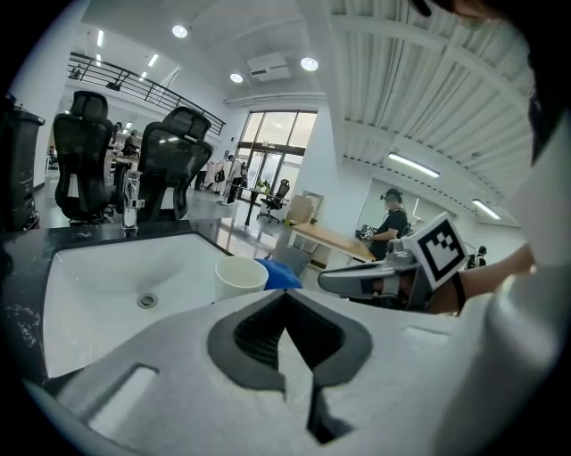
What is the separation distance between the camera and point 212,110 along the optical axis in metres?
4.182

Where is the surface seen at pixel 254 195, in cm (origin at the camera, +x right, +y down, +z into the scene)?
(-47.3, -45.2, 204.3)

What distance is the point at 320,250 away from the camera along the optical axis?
10.210ft

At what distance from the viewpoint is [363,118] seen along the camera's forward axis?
6.146 ft

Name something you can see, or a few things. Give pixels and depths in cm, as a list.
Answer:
- mug (239, 277): 21.0 cm

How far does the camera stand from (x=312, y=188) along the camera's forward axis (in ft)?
13.909

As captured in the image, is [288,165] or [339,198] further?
[288,165]

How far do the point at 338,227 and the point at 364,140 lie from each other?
2560 mm

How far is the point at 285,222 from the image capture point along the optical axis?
13.658 feet

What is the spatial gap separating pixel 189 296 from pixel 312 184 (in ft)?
14.463

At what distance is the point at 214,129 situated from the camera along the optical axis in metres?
4.605

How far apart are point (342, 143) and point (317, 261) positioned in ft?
8.901

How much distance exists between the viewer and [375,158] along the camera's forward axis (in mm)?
3145

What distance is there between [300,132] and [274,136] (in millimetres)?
1044

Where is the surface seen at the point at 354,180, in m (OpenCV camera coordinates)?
(2.166, -1.376, 3.811)

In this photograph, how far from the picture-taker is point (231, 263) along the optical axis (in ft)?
0.682

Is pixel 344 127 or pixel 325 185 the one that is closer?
pixel 344 127

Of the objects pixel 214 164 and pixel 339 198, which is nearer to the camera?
pixel 339 198
